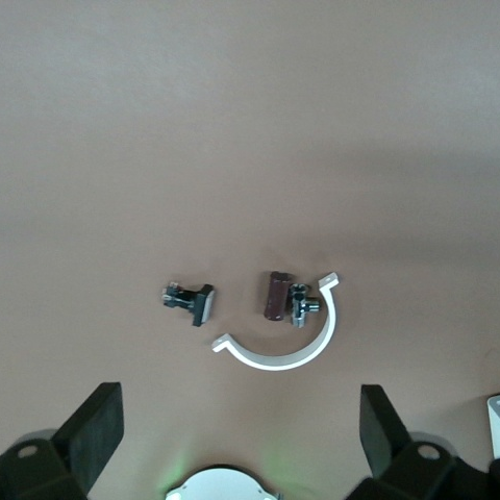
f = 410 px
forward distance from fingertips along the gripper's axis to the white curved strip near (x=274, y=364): 408 millimetres.
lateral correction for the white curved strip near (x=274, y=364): Right.
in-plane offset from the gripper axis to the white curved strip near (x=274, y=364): Right 21 millimetres / down 132 millimetres.
